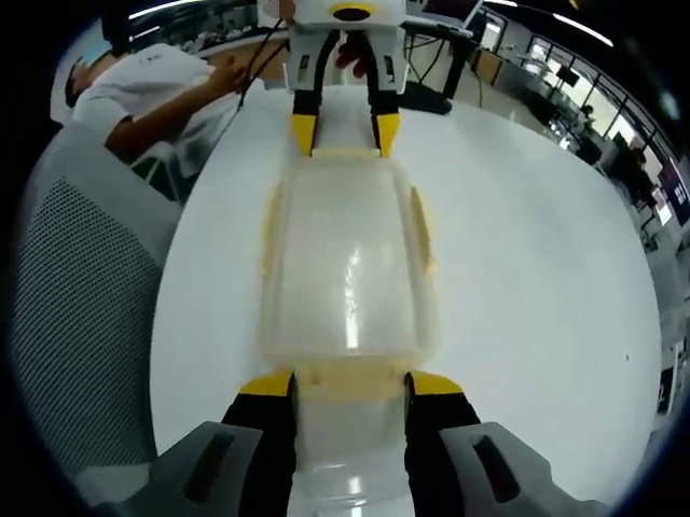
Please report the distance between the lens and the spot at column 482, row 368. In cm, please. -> It's about 13.1 cm away.
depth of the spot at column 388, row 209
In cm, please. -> That's 18.3 cm.
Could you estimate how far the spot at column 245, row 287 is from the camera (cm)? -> Close to 14.9 cm.
